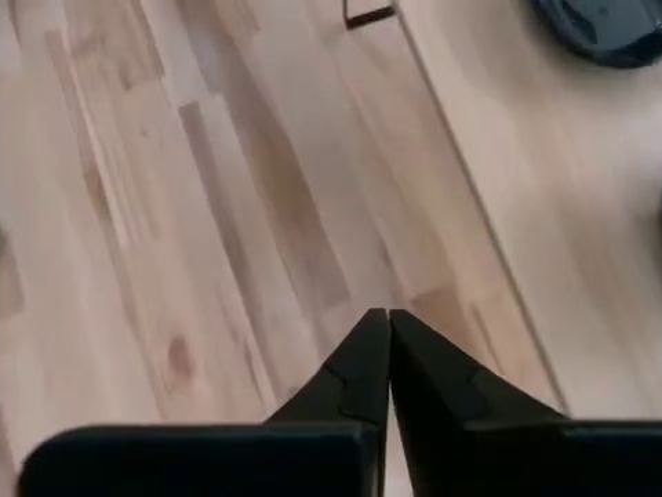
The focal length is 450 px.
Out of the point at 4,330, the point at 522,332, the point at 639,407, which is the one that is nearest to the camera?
the point at 639,407

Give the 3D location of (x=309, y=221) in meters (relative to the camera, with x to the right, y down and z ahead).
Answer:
(-0.018, -0.024, 0.395)

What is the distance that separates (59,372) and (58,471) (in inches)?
16.54

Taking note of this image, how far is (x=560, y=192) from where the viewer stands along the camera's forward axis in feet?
0.747

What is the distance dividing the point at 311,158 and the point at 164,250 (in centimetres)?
15.5

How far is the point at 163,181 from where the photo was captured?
16.46 inches

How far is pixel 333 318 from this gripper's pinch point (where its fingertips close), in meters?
0.270

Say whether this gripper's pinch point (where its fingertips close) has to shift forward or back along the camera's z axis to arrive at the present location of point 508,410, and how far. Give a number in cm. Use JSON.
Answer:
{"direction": "back", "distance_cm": 5.0}

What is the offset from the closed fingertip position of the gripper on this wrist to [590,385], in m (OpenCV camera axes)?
(0.109, 0.047, 0.098)

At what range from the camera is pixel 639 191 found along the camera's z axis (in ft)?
0.730

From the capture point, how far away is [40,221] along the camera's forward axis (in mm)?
422

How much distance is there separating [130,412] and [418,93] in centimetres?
37.5

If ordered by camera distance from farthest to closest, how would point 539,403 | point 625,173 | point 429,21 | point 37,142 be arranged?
point 37,142
point 429,21
point 625,173
point 539,403

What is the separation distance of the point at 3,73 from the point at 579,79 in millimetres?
526

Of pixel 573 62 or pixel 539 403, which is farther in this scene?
pixel 573 62

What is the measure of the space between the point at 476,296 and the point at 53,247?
14.94 inches

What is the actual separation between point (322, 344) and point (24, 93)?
1.274 feet

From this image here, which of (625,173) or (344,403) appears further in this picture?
(625,173)

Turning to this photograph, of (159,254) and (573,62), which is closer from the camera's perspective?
(573,62)

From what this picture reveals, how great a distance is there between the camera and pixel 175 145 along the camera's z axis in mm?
425

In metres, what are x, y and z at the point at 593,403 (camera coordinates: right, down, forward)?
(0.125, 0.074, 0.205)

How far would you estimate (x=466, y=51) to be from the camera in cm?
25.1

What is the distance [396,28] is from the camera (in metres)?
0.427

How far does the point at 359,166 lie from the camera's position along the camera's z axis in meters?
0.401

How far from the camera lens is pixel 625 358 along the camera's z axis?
207 mm

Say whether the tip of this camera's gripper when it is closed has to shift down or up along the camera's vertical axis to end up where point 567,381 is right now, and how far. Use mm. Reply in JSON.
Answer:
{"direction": "down", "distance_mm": 45}

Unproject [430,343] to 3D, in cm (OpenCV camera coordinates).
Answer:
(1.9, 1.8, 8.3)
